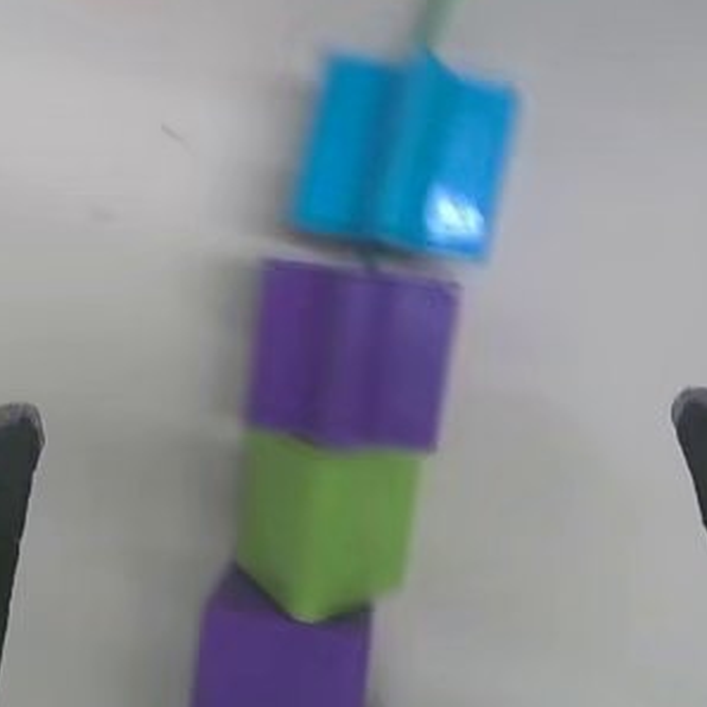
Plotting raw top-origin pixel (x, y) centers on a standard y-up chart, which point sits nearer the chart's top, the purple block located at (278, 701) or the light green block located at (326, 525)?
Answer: the purple block
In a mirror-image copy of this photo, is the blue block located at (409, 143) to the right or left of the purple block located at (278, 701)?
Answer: left
